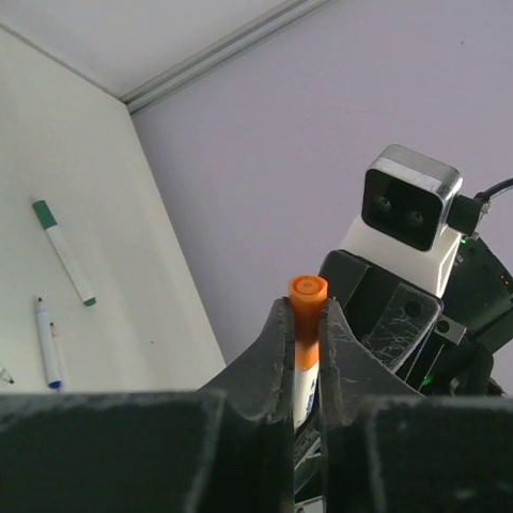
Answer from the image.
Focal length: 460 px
Prompt: how far forward along the gripper's pointing direction is the green-ended pen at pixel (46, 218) relative to the finger tips
1) 46 centimetres 2) 26 centimetres
Response: 2

Prompt: Horizontal alignment with the green-ended pen requires moving which way, left or right?
1) left 2) right
Response: 1

